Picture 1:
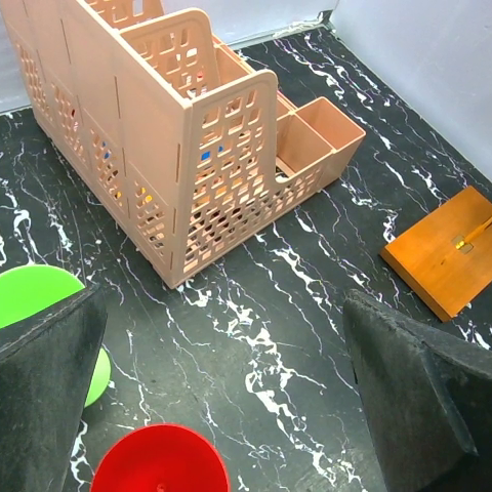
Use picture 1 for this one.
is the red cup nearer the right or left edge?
Left.

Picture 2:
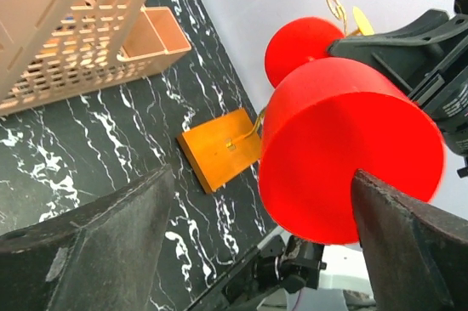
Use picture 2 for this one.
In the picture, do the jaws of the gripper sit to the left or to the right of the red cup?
Left.

